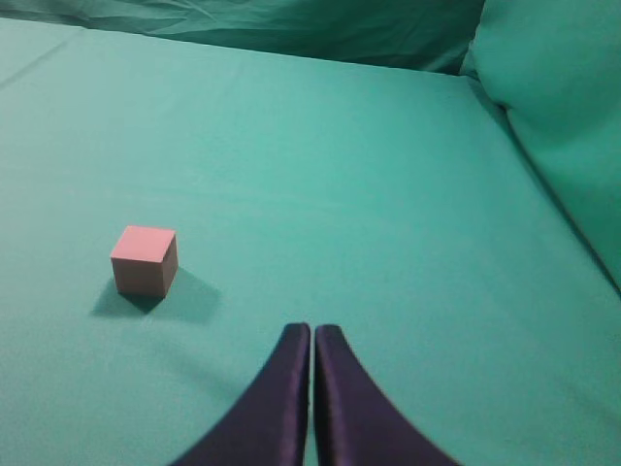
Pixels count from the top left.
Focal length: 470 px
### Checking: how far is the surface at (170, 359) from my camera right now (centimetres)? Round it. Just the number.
26

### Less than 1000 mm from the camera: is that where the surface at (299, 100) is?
yes

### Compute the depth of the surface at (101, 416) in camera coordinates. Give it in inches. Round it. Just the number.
9

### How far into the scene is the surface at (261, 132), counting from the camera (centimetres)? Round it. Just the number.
48

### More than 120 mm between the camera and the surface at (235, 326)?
yes

